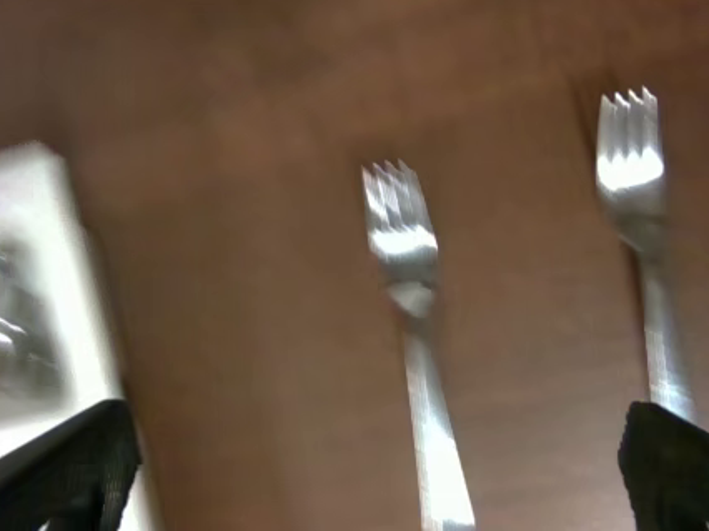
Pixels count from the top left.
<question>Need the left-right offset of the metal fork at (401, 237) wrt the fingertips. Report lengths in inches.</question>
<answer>Around 0.5 in to the right.</answer>
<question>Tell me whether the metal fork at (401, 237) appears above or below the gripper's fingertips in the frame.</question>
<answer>The metal fork at (401, 237) appears above the gripper's fingertips in the frame.</answer>
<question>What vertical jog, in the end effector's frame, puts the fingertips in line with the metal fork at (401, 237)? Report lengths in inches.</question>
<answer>Move 1.6 in down.</answer>
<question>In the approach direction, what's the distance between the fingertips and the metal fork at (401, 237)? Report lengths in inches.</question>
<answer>Close to 6.6 in.</answer>
